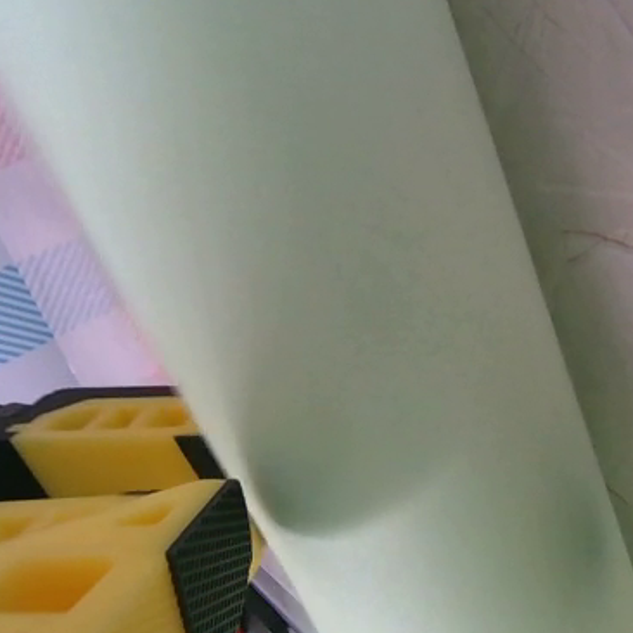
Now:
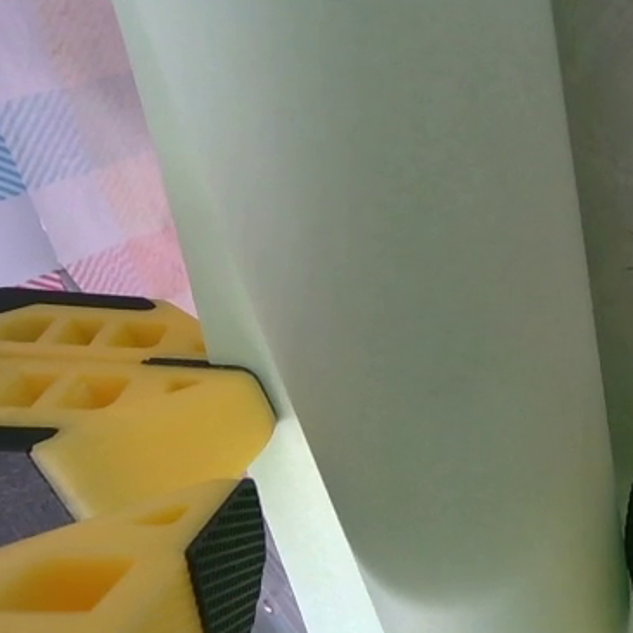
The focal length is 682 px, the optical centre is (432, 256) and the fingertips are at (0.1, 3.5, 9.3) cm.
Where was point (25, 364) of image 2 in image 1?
[82, 445]
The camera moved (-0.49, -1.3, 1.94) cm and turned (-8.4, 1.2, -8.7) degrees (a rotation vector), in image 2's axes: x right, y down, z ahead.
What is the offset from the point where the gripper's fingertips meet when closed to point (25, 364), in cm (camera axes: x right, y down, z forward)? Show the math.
Same point in image 1: (82, 445)
Lens distortion: small
Corrected for the turn = (82, 445) rotated by (8.4, -1.2, 8.7) degrees = (55, 288)
Shift in y = 288 - 364 = -76 px
Pixels from centre = 288 - 256 = 32 px
Depth = (focal length × move down - pixels from centre × move ahead) / shift = (682 × (-1.3) - 32 × 1.94) / (-76) = (-886.6 - 62.08) / (-76) = -948.68 / (-76) = 12.5 cm
Right of the camera = (x - centre x) × depth / focal length = (25 - 432) × 12.5 / 682 = -7.5 cm
Down from the camera = (y - centre y) × depth / focal length = (364 - 256) × 12.5 / 682 = 2.0 cm
Offset = (right, down, depth) - fingertips = (-7.5, 2.0, 12.5) - (0.1, 3.5, 9.3) = (-7.6, -1.5, 3.2) cm
Is that point where the fingertips would close? no
